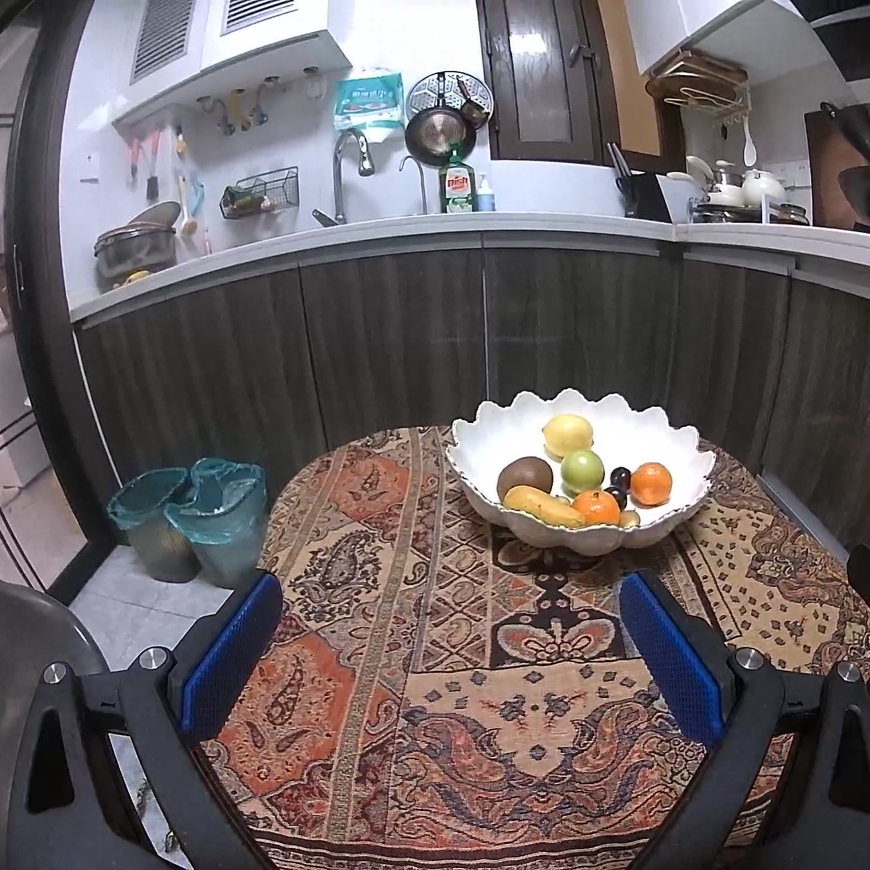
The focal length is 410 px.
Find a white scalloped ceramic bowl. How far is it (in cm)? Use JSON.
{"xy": [628, 436], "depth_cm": 48.2}
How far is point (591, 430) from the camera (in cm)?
47.4
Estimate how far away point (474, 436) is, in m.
0.471
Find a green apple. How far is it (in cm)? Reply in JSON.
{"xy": [580, 469], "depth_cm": 40.7}
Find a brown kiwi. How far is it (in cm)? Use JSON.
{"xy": [524, 472], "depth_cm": 38.5}
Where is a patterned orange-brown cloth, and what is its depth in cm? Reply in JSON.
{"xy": [450, 699], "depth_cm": 23.5}
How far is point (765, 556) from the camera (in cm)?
30.6
